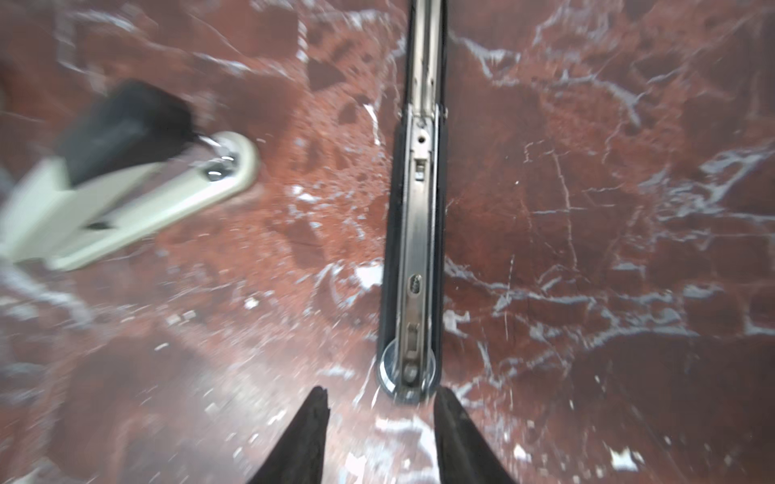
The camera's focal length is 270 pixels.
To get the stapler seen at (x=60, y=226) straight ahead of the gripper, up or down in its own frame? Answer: up
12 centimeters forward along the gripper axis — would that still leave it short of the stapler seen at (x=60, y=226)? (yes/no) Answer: no
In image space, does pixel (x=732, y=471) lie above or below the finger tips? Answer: below
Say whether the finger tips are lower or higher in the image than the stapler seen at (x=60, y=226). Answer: lower
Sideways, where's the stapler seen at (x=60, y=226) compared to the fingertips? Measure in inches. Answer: left: 6.8 inches
